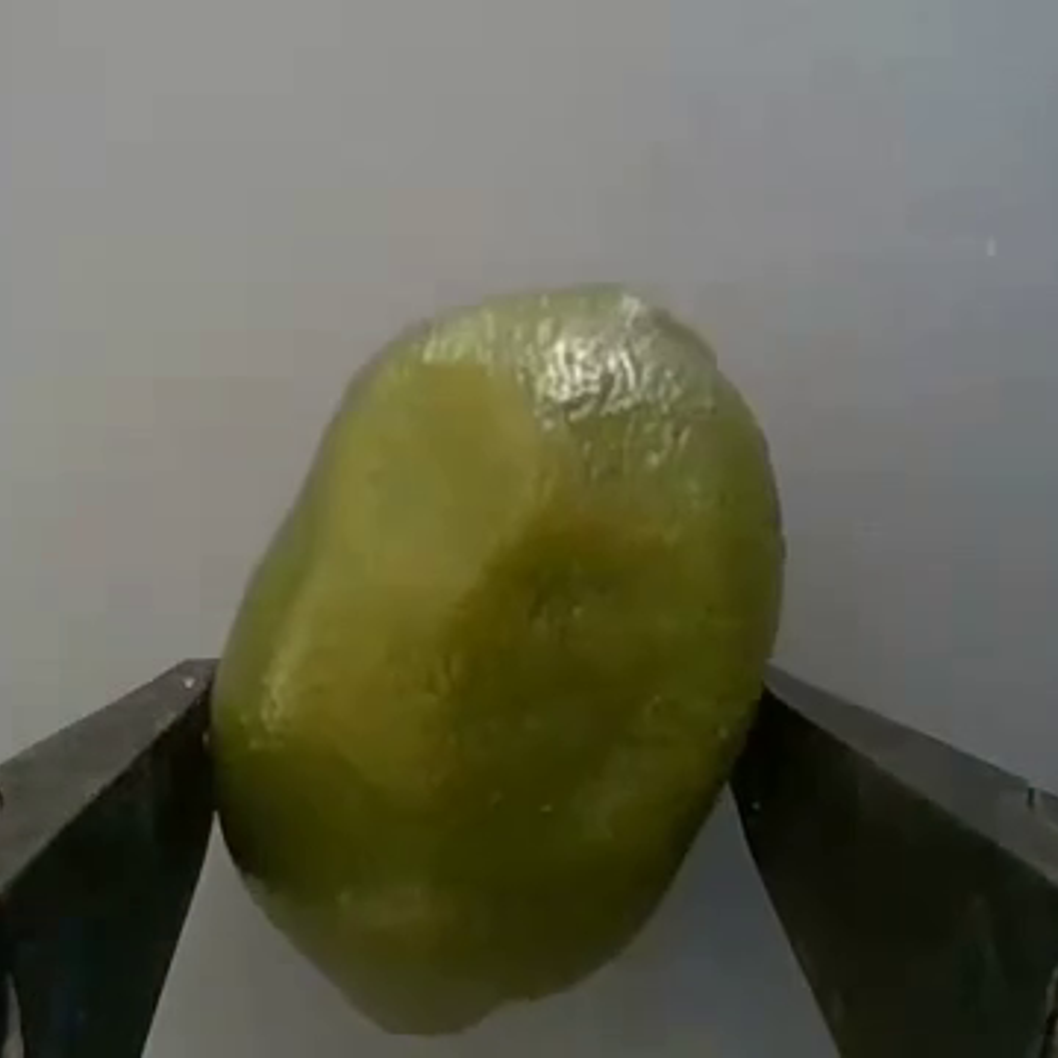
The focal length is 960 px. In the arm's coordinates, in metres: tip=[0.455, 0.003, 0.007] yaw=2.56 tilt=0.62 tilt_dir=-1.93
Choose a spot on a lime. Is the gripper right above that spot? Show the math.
Lime: pixel (509, 648)
Where the gripper would land: (484, 704)
Gap right in the picture ≈ 0.004 m
Gap up in the picture ≈ 0.003 m
Picture right, in the arm's axes = (cos(yaw), sin(yaw)) = (cos(2.56), sin(2.56)) = (-0.836, 0.549)
Picture up, in the arm's axes = (-sin(yaw), cos(yaw)) = (-0.549, -0.836)
Move = gap right * picture right + gap up * picture up = 0.004 * (-0.836, 0.549) + 0.003 * (-0.549, -0.836) = (-0.005, 0.000) m
New position = tip + move = (0.455, 0.003) + (-0.005, 0.000) = (0.450, 0.003) m
Distance to move = sqrt((-0.005)^2 + 0.000^2) = 0.005 m
Lined up (within 0.02 m)? 0.005 < 0.02, so yes
